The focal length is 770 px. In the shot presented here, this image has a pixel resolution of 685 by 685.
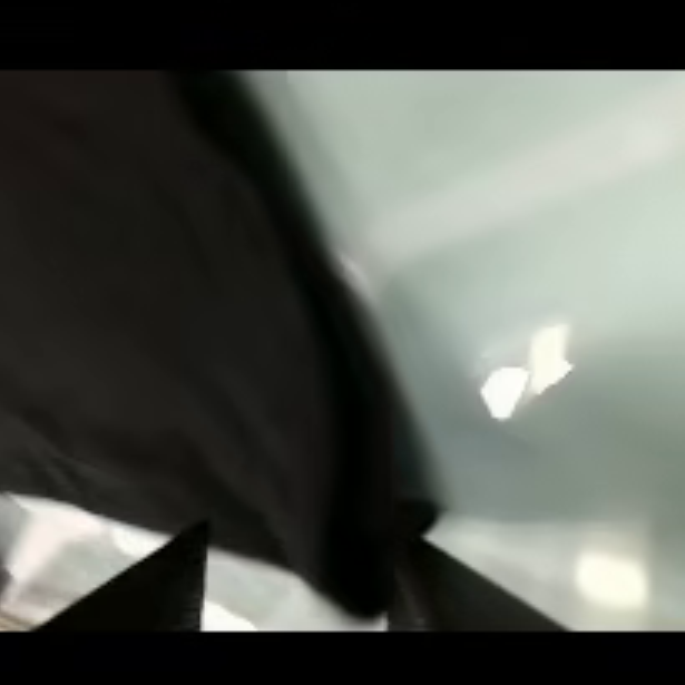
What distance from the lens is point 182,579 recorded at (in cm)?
15.3

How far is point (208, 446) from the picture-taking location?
216mm

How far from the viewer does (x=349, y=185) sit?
0.435ft

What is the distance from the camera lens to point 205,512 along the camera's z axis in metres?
0.243

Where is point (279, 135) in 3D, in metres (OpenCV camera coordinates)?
(-0.011, -0.036, 0.134)

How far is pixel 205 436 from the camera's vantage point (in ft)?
0.701

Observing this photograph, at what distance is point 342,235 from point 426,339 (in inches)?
0.98

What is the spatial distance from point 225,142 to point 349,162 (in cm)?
2.5

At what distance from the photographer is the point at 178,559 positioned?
159 millimetres

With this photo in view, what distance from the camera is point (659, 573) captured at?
0.155 metres

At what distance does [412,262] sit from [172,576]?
0.255 feet

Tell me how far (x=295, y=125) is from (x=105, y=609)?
3.57 inches

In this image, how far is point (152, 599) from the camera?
0.137 metres

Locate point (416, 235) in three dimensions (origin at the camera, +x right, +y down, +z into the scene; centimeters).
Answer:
(1.3, -1.8, 13.5)

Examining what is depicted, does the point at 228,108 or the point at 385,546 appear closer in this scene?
the point at 228,108

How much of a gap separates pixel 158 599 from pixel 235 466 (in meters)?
0.078

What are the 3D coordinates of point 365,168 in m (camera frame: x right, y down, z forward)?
(0.004, -0.029, 0.131)

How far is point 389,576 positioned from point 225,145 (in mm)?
109

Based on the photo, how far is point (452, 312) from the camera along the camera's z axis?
5.54 inches

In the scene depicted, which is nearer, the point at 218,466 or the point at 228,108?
the point at 228,108
